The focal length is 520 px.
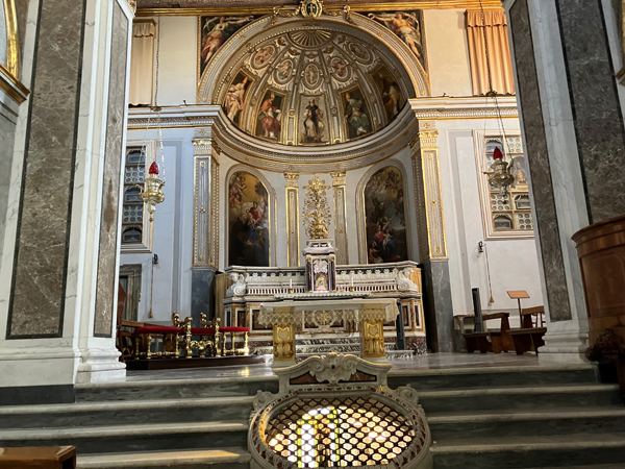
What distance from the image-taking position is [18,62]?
5164mm

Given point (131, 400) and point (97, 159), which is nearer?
point (131, 400)

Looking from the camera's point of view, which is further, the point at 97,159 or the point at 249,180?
the point at 249,180

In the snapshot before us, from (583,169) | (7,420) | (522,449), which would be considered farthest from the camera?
(583,169)

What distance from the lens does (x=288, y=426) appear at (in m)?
3.69

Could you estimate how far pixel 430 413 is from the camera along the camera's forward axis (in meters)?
4.05

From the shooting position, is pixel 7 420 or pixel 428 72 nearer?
pixel 7 420

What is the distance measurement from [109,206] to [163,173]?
23.9 ft

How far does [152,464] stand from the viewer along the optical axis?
346cm

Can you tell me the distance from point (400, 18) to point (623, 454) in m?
12.2

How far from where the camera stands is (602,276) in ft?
14.3

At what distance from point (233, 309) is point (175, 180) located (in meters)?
3.58

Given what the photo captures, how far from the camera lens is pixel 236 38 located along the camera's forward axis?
13.2 metres

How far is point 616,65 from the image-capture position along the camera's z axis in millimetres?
5168

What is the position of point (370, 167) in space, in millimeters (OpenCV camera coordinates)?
(1631, -1896, 14625)

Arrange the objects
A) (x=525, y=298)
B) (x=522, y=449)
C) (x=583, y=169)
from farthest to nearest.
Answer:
(x=525, y=298) → (x=583, y=169) → (x=522, y=449)

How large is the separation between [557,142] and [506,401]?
2635mm

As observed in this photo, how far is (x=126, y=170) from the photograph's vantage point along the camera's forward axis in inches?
487

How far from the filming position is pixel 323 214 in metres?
13.7

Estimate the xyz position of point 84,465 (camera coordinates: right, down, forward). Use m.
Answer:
(-1.51, 1.53, 3.44)

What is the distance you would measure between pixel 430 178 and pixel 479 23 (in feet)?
14.5

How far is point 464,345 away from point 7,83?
371 inches

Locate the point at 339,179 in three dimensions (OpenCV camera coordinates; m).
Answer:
(0.76, -1.56, 14.74)
